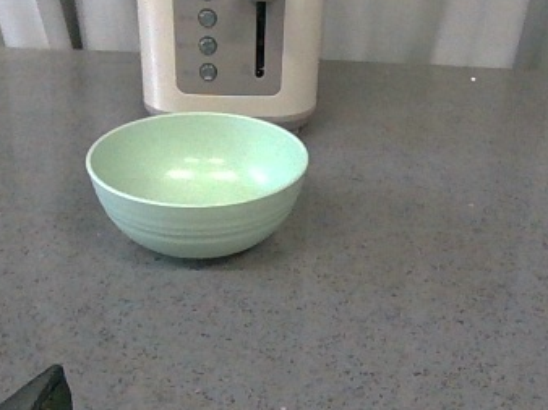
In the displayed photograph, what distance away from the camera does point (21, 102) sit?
2.090ft

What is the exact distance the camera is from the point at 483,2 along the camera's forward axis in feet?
2.507

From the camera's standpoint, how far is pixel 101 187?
365 mm

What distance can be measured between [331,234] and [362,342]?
4.49 inches

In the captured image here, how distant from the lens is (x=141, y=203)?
35.3cm

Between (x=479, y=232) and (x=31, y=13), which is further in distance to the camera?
(x=31, y=13)

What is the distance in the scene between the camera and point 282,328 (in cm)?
35.0

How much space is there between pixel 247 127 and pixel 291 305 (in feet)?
0.470

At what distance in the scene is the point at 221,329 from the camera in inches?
13.63

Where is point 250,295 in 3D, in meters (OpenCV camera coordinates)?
(-0.014, 0.053, 0.375)

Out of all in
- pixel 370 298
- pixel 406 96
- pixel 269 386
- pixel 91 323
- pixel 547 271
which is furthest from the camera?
pixel 406 96

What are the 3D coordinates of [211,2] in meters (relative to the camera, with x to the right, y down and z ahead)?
(-0.048, -0.156, 0.513)

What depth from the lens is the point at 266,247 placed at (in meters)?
0.424

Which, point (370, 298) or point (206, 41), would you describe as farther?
point (206, 41)

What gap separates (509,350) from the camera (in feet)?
1.114

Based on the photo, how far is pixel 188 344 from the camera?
33.4 cm

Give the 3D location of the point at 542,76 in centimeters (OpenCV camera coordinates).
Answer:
(32.2, -15.3, 78.6)

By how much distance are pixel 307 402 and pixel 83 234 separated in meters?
0.206

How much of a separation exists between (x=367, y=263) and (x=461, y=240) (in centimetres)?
7.6

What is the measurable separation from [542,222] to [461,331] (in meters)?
0.157

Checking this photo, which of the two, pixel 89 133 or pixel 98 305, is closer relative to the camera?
pixel 98 305

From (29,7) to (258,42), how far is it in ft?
1.238

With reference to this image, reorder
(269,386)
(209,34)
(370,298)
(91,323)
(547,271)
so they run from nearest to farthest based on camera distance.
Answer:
(269,386), (91,323), (370,298), (547,271), (209,34)
